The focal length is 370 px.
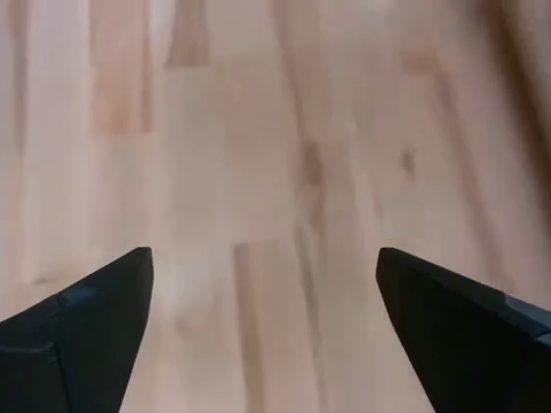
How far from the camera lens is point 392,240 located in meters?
0.251

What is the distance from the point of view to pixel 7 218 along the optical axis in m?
0.219

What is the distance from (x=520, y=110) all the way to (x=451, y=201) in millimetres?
93

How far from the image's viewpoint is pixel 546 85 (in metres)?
0.247

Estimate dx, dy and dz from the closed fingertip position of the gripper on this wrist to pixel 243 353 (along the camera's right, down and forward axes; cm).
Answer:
(-1.9, 7.0, 11.1)

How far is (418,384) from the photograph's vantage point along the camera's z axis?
0.231 m

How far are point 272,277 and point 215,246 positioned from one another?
0.041m

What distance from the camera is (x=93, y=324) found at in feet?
0.219

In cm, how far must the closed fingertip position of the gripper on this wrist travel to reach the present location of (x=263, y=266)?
12.7

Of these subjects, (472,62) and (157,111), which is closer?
(157,111)

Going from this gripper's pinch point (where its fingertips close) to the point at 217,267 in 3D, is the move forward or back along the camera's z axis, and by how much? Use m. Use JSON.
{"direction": "forward", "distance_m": 0.121}

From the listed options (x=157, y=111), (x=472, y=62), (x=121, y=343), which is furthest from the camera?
(x=472, y=62)

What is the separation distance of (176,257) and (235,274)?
3.9 cm

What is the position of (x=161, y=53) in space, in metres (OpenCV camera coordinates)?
(-0.083, -0.111, 0.261)

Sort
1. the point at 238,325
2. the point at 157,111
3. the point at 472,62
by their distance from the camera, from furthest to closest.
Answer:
the point at 472,62, the point at 157,111, the point at 238,325

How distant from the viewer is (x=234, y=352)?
0.723 ft

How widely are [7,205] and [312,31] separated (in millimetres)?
245

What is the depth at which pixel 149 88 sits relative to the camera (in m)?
0.253

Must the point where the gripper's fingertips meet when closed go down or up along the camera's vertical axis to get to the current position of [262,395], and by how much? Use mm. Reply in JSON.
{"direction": "down", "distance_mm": 92}

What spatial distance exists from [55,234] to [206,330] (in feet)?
0.365

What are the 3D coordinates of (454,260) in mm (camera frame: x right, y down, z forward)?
(115, 35, 253)

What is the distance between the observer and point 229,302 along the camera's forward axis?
8.93 inches

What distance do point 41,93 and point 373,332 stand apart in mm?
270

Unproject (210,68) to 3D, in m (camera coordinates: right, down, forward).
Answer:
(-0.047, -0.099, 0.263)

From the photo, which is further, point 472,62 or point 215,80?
point 472,62

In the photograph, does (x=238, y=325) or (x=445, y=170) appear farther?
(x=445, y=170)

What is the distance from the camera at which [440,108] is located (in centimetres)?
28.0
